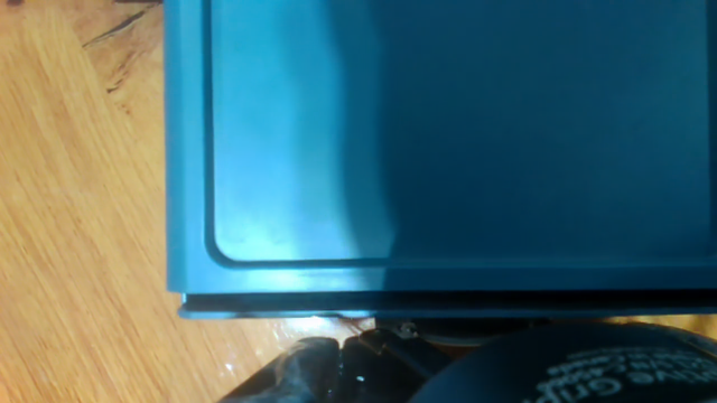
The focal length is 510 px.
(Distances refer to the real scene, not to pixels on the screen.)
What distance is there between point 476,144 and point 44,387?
225 millimetres

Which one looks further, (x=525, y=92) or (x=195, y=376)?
(x=195, y=376)

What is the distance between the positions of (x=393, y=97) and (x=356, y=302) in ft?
0.225

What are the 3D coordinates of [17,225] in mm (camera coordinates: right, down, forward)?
(-162, 10, 237)

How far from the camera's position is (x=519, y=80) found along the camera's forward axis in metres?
0.167

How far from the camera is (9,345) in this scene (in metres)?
0.236

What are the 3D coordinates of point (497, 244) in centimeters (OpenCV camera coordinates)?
(4.3, 1.3, 16.4)

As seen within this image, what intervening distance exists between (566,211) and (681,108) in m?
0.050

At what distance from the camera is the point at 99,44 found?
0.237 meters

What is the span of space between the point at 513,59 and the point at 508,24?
0.012 metres

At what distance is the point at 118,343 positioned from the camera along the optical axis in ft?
0.778

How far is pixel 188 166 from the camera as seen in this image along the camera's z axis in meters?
0.162

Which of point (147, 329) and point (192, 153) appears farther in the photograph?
point (147, 329)

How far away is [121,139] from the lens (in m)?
0.237

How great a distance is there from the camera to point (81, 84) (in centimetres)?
23.7

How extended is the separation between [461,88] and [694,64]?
3.01 inches

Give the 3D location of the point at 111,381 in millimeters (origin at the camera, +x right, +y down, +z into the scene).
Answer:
(-118, 82, 237)

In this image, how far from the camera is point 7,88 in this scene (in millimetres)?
237

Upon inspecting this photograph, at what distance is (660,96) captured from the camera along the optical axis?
0.166m

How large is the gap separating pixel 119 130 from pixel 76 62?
0.123ft

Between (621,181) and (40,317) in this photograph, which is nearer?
(621,181)
